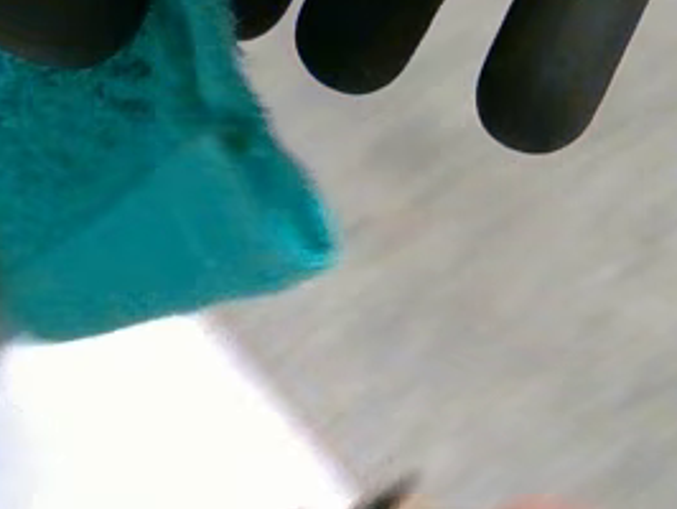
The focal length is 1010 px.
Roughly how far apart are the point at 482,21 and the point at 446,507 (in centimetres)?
28.4

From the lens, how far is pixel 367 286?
0.591 m

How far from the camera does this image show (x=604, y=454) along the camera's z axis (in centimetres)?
60.4

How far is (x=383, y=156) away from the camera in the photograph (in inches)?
22.44

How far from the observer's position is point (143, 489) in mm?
425

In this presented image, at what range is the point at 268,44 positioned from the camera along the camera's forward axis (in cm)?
55.8

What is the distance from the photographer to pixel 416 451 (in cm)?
61.4

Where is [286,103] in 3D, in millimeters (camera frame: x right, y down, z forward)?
(-30, -86, 567)

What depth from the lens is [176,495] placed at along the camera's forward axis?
1.466ft

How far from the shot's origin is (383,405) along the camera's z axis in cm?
60.9

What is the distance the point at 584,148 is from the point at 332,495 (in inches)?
9.57

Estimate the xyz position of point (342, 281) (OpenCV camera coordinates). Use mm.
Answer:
(1, 14, 591)

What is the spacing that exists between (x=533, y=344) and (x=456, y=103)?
0.471ft

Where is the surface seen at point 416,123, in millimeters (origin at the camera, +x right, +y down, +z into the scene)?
(43, -74, 564)

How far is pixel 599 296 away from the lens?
58.1 cm
